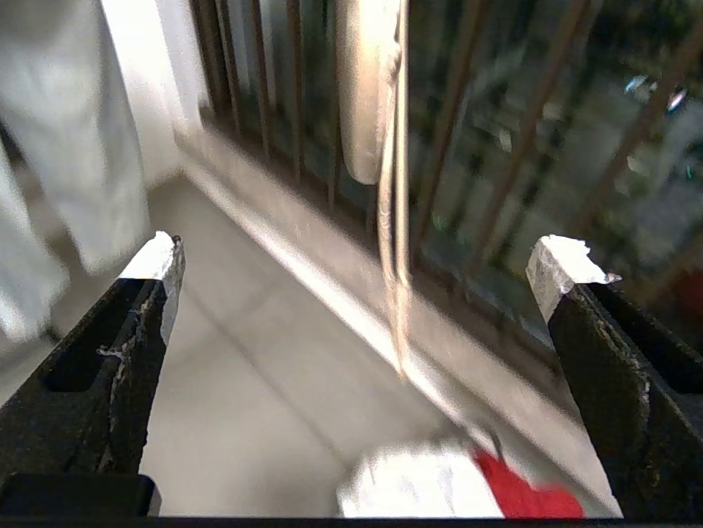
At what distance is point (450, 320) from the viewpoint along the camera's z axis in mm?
1056

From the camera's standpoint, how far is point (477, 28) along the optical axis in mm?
675

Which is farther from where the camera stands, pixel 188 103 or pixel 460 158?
pixel 188 103

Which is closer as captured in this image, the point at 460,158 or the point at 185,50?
the point at 460,158

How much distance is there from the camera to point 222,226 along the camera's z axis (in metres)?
1.62

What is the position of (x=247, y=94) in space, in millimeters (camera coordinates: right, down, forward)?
(-270, -440, 1208)

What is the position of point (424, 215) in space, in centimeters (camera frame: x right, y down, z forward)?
(14.6, -9.9, 98.2)

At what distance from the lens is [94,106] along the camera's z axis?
758 millimetres

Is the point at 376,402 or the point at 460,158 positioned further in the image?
the point at 376,402

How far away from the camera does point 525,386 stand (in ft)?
3.19

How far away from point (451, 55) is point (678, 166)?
0.34m

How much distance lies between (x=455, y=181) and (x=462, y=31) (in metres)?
0.27

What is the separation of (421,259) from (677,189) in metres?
0.54

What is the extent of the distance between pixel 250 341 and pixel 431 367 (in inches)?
22.09

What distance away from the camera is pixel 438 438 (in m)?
1.18

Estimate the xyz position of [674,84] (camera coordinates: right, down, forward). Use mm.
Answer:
(356, -198, 544)

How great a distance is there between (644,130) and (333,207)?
2.445 feet

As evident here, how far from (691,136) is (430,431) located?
0.87 meters

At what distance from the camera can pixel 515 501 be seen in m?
0.75

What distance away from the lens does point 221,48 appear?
1.18 metres

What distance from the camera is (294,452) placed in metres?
1.18
